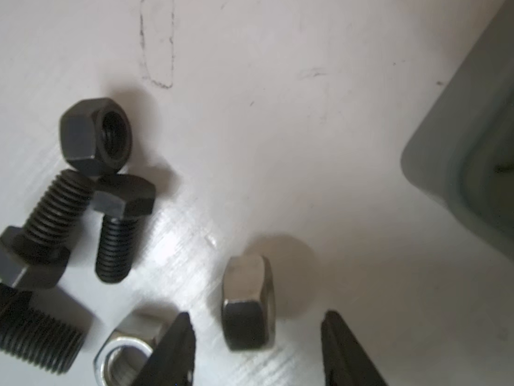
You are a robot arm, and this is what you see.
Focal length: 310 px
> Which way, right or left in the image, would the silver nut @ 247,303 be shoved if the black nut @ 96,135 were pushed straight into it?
right
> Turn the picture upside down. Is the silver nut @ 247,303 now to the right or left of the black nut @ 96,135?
left
